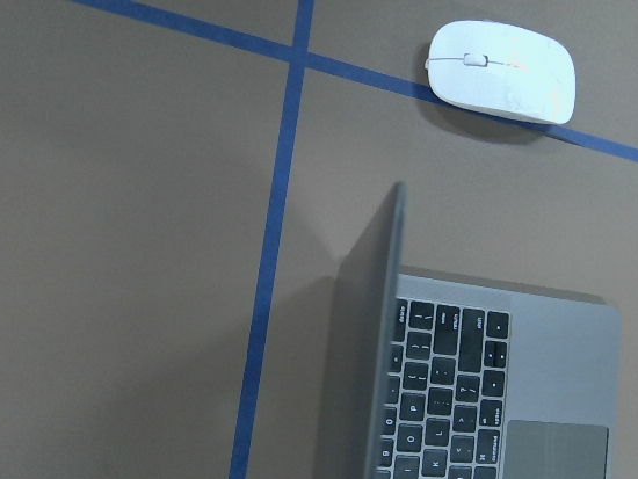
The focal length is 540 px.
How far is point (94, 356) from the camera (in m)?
0.286
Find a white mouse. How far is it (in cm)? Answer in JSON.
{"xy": [494, 69], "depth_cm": 33.9}
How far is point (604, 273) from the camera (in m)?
0.385
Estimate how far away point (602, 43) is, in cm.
39.4
